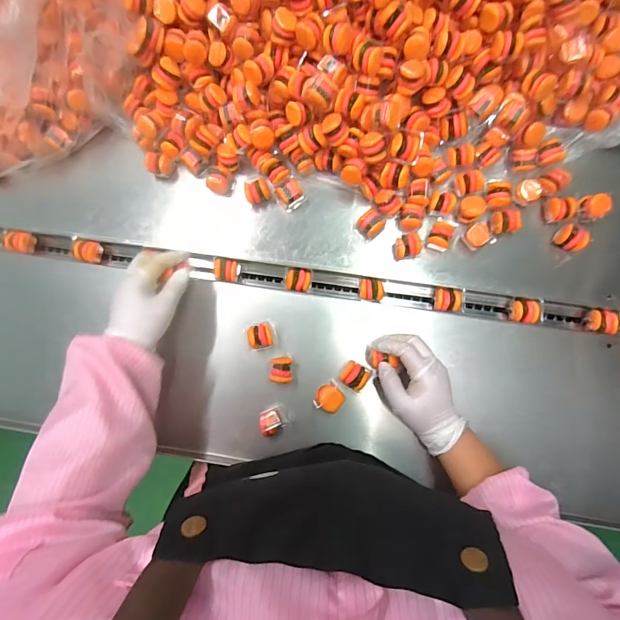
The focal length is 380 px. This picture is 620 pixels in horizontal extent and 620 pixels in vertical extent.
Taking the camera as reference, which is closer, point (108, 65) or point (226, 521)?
point (226, 521)

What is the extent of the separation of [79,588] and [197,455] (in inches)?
11.28

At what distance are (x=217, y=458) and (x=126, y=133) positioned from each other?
475 mm

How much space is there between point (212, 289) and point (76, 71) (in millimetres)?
324

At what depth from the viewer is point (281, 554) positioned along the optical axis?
223mm

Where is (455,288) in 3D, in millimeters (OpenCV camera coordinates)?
(194, -28, 501)

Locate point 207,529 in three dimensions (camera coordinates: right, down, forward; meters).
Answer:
(-0.065, 0.140, 0.239)

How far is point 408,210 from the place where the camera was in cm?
50.1

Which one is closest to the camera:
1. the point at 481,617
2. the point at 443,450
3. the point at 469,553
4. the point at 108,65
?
the point at 481,617

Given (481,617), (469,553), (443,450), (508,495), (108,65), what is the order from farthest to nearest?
(108,65) > (443,450) > (508,495) > (469,553) > (481,617)

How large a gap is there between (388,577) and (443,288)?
364 millimetres

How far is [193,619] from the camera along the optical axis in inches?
8.00

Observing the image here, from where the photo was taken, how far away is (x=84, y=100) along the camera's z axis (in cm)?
50.8

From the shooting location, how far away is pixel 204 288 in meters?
0.513

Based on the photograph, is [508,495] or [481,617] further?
[508,495]

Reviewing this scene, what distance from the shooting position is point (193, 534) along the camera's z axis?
0.234 metres

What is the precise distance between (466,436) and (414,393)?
0.264ft

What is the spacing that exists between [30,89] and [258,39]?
29.6cm

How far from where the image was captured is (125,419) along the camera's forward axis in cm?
38.2

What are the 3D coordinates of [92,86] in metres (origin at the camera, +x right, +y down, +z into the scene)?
(-0.284, -0.291, 0.489)

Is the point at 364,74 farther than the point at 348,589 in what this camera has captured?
Yes

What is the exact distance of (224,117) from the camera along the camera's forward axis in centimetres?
49.5

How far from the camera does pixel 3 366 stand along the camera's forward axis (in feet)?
4.886
